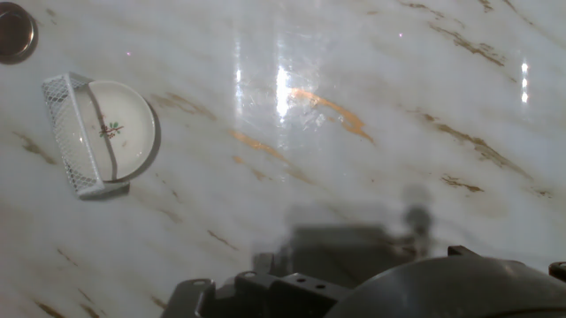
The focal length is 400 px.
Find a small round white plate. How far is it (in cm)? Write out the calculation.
Location: (117, 114)
Edges: (105, 81), (135, 172)
Span in the image = sqrt((135 - 105)^2 + (172 - 81)^2) = 96 px
Real span: about 9.7 cm
Distance = focal length * real span / span in the image = 400 * 9.7 / 96 = 40.4 cm
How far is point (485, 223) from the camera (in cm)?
42.9
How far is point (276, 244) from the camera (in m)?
0.43
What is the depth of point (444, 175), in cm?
42.7
